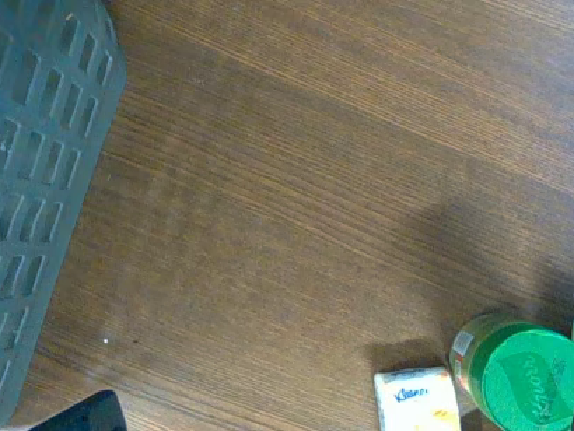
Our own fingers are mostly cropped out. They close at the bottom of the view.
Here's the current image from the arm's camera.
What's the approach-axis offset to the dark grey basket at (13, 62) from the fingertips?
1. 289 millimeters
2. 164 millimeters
2

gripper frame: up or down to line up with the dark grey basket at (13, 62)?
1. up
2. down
1

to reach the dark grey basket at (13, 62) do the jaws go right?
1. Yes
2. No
2

